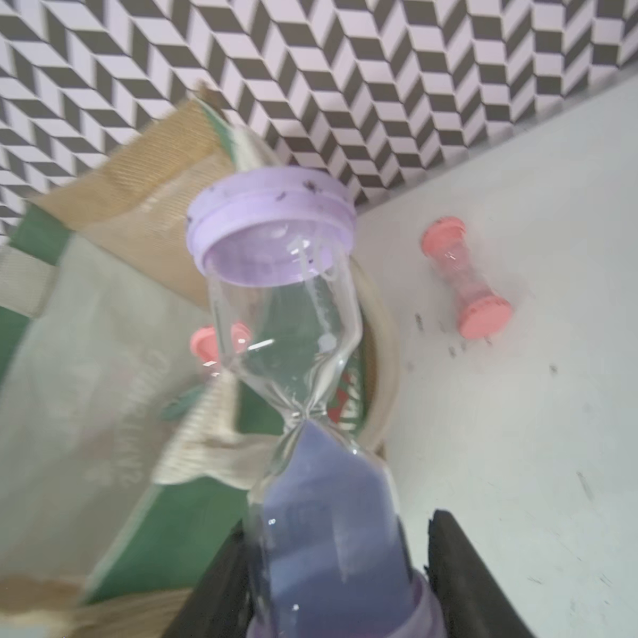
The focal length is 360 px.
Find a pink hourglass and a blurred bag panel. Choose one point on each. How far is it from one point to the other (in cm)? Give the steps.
Pink hourglass: pixel (466, 285), depth ~ 30.9 cm
Blurred bag panel: pixel (35, 386), depth ~ 23.7 cm
Difference across the image ~ 32.6 cm
Depth difference = 30.9 - 23.7 = 7.2 cm
Total distance = sqrt(difference across the image**2 + depth difference**2) = sqrt(32.6**2 + 7.2**2) = 33.4 cm
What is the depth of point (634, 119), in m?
0.32
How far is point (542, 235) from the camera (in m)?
0.32
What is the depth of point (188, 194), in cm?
25.5
